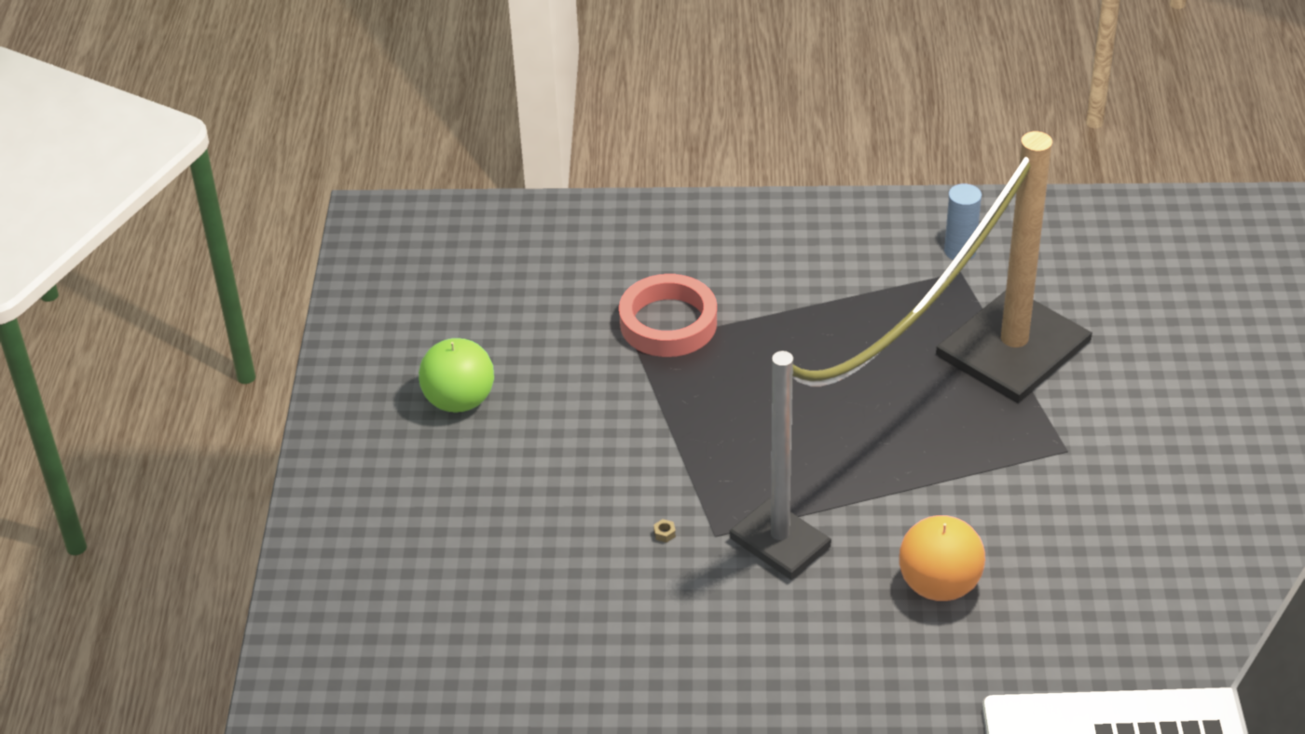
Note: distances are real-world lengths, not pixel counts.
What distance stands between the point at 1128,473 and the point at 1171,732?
12.73 inches

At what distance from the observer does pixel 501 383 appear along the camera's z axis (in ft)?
7.629

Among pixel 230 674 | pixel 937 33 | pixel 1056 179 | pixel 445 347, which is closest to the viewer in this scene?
pixel 445 347

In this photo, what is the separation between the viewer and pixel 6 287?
9.110 ft

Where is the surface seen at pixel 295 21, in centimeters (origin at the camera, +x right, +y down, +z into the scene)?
(-62.8, -60.8, 396.0)

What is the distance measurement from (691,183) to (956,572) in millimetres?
1641

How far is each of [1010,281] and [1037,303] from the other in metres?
0.113

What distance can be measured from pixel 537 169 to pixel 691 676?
1.552m

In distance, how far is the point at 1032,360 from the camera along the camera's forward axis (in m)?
2.303

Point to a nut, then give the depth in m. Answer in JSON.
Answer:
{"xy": [665, 535], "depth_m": 2.154}

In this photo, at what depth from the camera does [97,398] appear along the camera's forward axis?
10.796ft

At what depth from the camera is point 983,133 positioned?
3.675 metres

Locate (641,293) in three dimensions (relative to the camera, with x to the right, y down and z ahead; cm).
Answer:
(-1.1, -7.8, 238.7)

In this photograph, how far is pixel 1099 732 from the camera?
1.968 metres

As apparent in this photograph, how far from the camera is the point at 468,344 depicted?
89.45 inches

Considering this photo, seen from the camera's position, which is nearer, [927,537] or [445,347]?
[927,537]

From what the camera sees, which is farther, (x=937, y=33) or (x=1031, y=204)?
(x=937, y=33)

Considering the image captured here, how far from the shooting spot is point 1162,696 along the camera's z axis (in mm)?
1996
